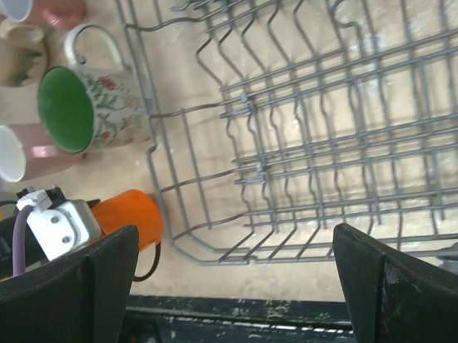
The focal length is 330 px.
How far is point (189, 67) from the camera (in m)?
0.417
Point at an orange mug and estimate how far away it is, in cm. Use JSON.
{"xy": [133, 206], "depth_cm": 43.1}
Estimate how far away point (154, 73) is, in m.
0.444
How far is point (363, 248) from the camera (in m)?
0.114
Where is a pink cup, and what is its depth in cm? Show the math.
Position in the image: (24, 154)
Edge pixels: (32, 124), (38, 176)
Apparent size = sqrt((38 - 32)**2 + (176 - 124)**2) = 52 px
Actual size ~ 7.5 cm
Distance = focal length * actual size / apparent size = 330 * 7.5 / 52 = 47.6 cm
